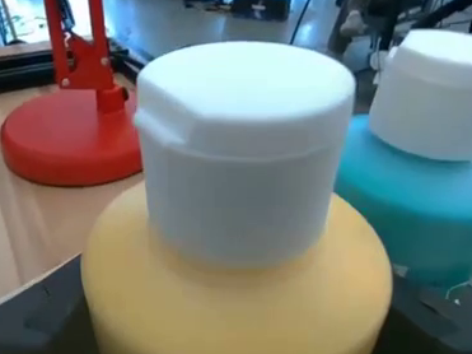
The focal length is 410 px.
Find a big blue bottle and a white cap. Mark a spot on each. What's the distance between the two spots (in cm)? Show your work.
Big blue bottle: pixel (433, 187), depth ≈ 9.3 cm
White cap: pixel (243, 113), depth ≈ 5.1 cm
Difference across the image ≈ 5.0 cm
Depth difference = 9.3 − 5.1 = 4.2 cm
Straight-line distance = √(difference across the image² + depth difference²) = √(5.0² + 4.2²) = 6.5 cm
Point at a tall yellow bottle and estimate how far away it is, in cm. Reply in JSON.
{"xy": [234, 273], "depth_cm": 6.4}
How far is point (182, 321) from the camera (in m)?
0.062
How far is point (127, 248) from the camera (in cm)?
7.2
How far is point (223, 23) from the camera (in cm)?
382.2
